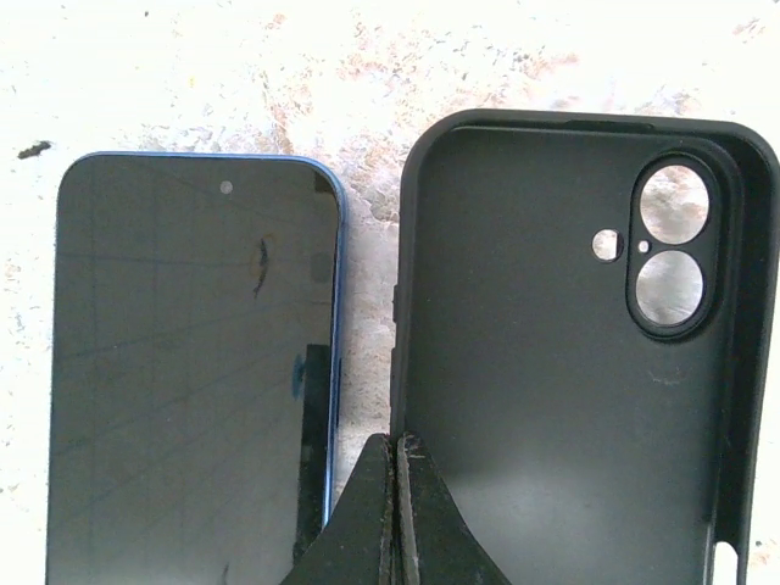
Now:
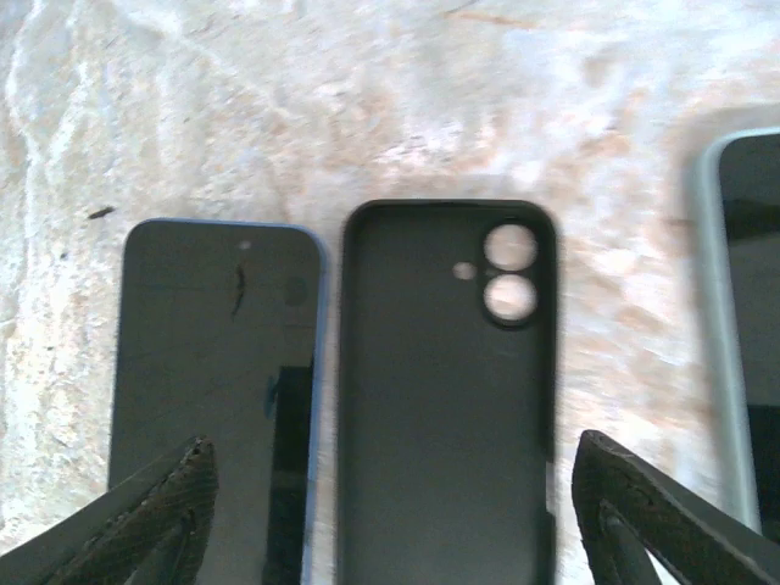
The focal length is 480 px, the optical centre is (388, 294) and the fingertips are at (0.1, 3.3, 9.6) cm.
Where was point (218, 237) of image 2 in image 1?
[192, 177]
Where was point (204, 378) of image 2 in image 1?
[174, 380]
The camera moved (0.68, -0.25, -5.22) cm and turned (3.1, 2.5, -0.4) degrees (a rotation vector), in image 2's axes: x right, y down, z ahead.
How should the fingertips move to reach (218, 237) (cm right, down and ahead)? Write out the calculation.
Same point in image 1: (192, 177)
Lens distortion: small
Without the rotation = (192, 177) rotated by (-3.1, -2.5, 0.4) degrees = (170, 201)
Parallax in x = 170 - 218 = -48 px
Pixels from centre = 170 - 388 = -218 px
Depth = (focal length * move right - pixels from centre * move ahead) / parallax = (480 * 0.68 - (-218) * (-5.22)) / (-48) = (326.4 - 1137.96) / (-48) = -811.56 / (-48) = 16.9 cm
Right of the camera = (x - centre x) * depth / focal length = (218 - 388) * 16.9 / 480 = -6.0 cm
Down from the camera = (y - centre y) * depth / focal length = (237 - 294) * 16.9 / 480 = -2.0 cm
Offset = (right, down, depth) - fingertips = (-6.0, -2.0, 16.9) - (0.1, 3.3, 9.6) = (-6.1, -5.3, 7.3) cm
Would the fingertips close on that exact spot? no
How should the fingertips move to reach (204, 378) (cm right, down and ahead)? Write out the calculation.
Same point in image 1: (174, 380)
Lens distortion: small
Without the rotation = (174, 380) rotated by (-3.1, -2.5, 0.4) degrees = (145, 408)
Parallax in x = 145 - 204 = -59 px
Pixels from centre = 145 - 388 = -243 px
Depth = (focal length * move right - pixels from centre * move ahead) / parallax = (480 * 0.68 - (-243) * (-5.22)) / (-59) = (326.4 - 1268.46) / (-59) = -942.06 / (-59) = 16.0 cm
Right of the camera = (x - centre x) * depth / focal length = (204 - 388) * 16.0 / 480 = -6.1 cm
Down from the camera = (y - centre y) * depth / focal length = (378 - 294) * 16.0 / 480 = 2.8 cm
Offset = (right, down, depth) - fingertips = (-6.1, 2.8, 16.0) - (0.1, 3.3, 9.6) = (-6.2, -0.5, 6.4) cm
Would the fingertips close on that exact spot? no
